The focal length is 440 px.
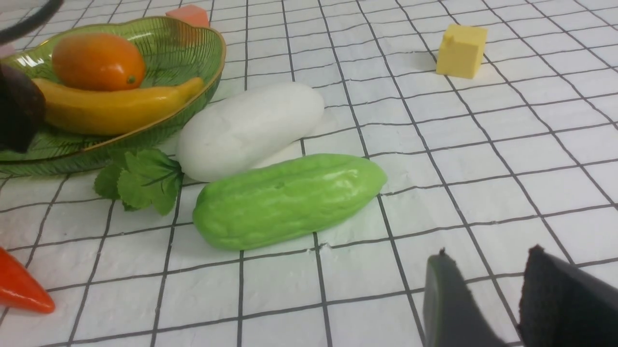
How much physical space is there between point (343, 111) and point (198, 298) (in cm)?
20.9

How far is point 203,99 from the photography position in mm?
376

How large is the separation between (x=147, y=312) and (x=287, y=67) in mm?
296

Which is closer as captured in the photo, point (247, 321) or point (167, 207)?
point (247, 321)

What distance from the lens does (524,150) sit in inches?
12.86

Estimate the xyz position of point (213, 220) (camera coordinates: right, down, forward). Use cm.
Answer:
(-6.2, 2.3, 25.8)

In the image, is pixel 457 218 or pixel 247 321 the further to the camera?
pixel 457 218

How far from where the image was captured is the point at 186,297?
26.4cm

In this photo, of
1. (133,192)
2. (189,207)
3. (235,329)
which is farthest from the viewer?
(189,207)

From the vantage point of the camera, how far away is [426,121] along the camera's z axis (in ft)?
1.203

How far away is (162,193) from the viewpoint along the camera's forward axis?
30.1 centimetres

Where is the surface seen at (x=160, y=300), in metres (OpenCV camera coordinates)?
(-0.095, 0.072, 0.265)

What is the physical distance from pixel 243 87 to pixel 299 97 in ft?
0.392

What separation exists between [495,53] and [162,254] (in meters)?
0.361

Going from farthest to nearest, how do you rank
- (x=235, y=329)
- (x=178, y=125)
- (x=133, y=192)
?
(x=178, y=125)
(x=133, y=192)
(x=235, y=329)

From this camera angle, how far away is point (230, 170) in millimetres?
321

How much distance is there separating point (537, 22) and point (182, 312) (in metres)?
0.460

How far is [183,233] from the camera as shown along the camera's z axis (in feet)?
0.995

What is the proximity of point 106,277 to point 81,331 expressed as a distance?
1.46 inches

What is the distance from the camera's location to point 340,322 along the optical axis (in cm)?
24.1

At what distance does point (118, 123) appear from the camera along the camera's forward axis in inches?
15.10

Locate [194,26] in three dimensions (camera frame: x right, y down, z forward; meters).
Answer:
(-0.133, -0.167, 0.471)
